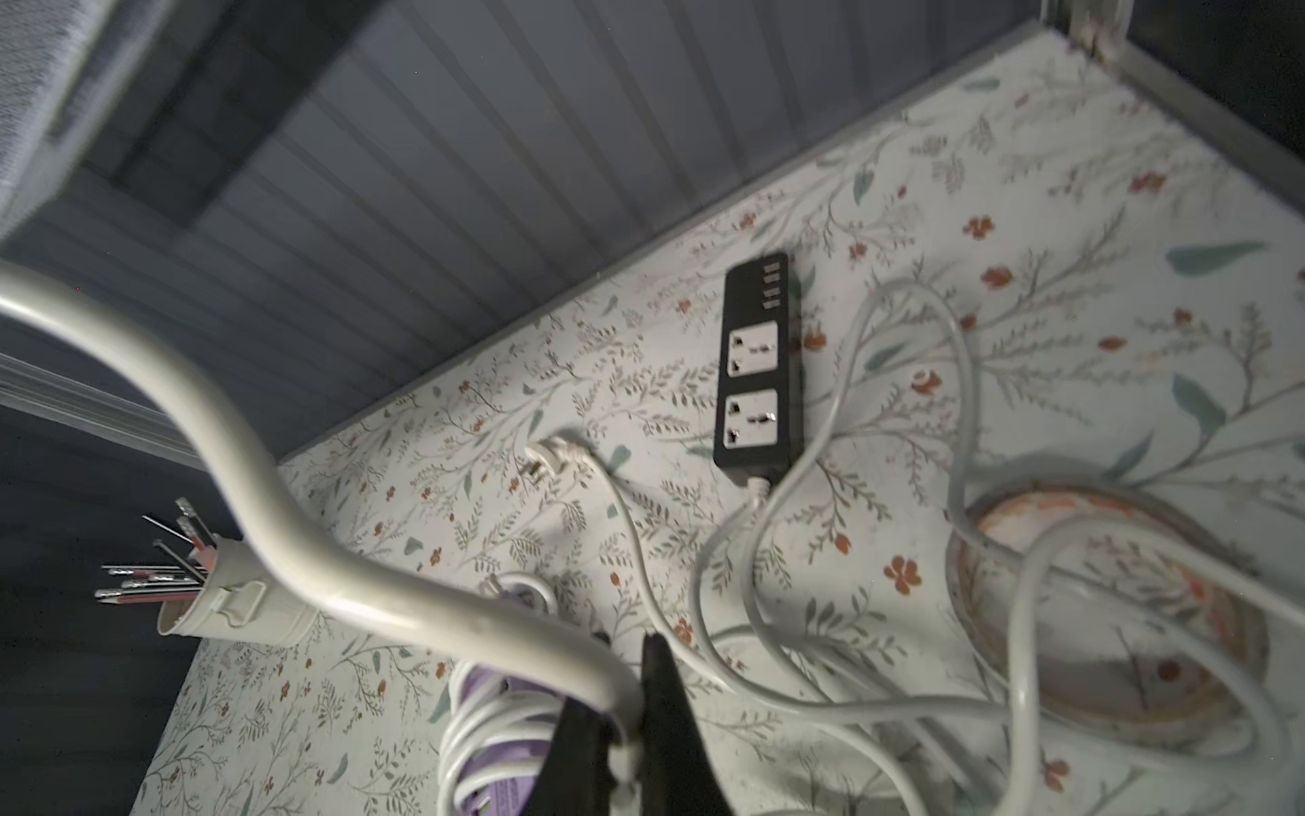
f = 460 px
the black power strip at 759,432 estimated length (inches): 6.2
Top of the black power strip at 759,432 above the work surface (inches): 1.2
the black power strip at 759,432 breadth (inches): 2.1
